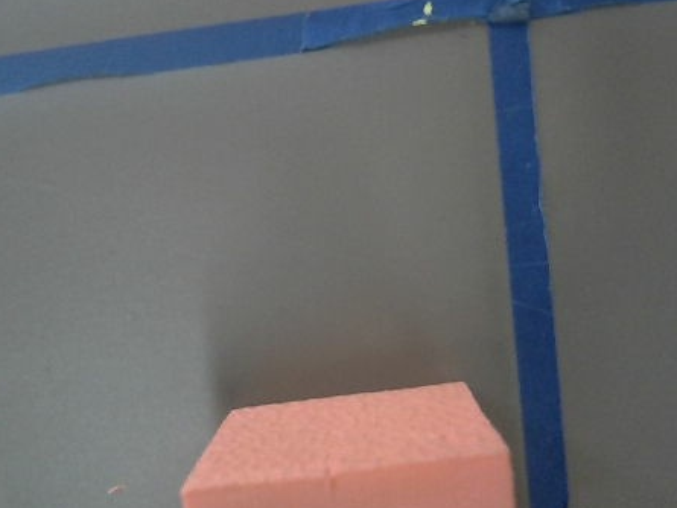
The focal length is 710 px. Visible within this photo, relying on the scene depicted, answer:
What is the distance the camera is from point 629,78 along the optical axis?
17.7 centimetres

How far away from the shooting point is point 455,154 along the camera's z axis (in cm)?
17.9

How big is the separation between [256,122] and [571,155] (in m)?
0.078

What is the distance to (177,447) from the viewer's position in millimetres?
182

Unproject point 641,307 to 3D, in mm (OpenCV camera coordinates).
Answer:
(75, 13, 178)

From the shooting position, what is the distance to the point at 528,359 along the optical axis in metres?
0.179

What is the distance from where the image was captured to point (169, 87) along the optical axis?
0.179 meters

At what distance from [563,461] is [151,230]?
12.0cm

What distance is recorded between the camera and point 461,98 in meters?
0.178

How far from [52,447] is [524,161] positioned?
0.468 ft

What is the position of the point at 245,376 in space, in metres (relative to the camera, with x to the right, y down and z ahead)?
(-0.024, 0.032, 0.181)

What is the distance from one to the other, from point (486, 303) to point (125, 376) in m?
0.095

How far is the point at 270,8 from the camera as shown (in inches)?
7.03

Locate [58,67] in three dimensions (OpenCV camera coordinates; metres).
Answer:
(-0.072, -0.048, 0.180)

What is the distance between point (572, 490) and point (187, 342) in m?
0.105

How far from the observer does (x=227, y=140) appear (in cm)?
18.0

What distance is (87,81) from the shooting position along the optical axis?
18.0 cm

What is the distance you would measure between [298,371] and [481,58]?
0.297ft
